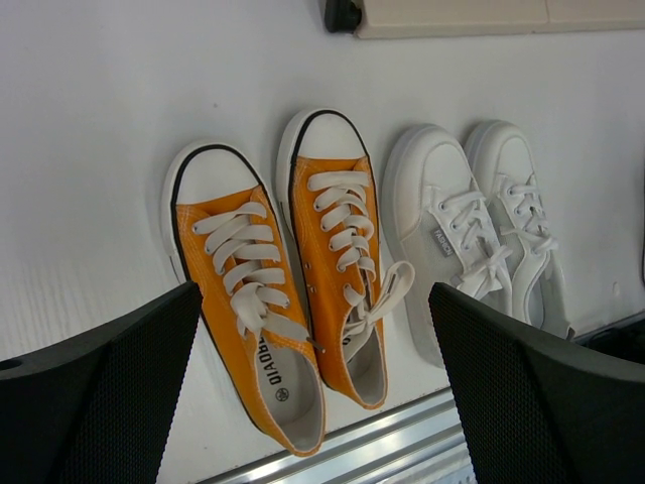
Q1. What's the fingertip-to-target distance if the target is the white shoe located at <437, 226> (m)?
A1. 0.228 m

